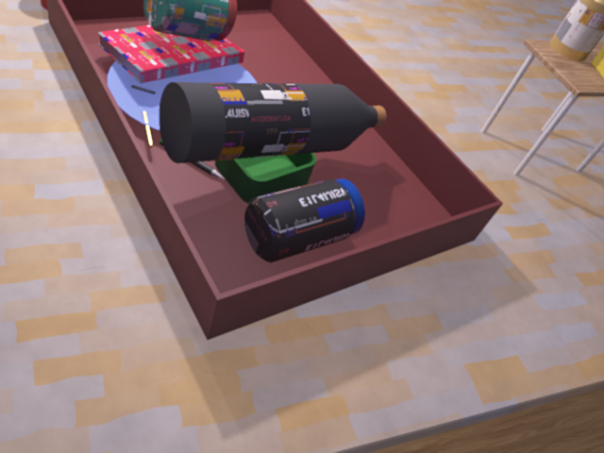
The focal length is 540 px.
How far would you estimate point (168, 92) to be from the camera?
1.923 ft

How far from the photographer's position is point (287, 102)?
2.044ft

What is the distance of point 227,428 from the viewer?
48.9 cm

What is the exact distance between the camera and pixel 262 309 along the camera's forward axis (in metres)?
0.554

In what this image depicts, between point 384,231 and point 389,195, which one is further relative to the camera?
point 389,195

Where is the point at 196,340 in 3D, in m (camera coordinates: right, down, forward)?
(-0.106, 0.115, 0.539)

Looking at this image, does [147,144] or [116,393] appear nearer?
[116,393]

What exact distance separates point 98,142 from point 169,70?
14.8cm

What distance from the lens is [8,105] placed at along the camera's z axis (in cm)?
68.6

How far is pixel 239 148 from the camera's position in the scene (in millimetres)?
602

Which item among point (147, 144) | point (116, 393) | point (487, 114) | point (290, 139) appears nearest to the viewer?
point (116, 393)

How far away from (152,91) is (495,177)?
53.8 cm

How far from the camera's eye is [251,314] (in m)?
0.550

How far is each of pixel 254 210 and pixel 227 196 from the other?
0.304 feet

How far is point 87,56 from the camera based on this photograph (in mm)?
673

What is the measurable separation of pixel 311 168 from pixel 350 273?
0.537ft

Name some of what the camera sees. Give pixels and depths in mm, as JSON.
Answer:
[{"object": "jar", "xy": [303, 218], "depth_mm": 587}, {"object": "book", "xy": [166, 53], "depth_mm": 767}]

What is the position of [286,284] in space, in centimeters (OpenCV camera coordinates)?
(-1.6, 5.8, 53.8)
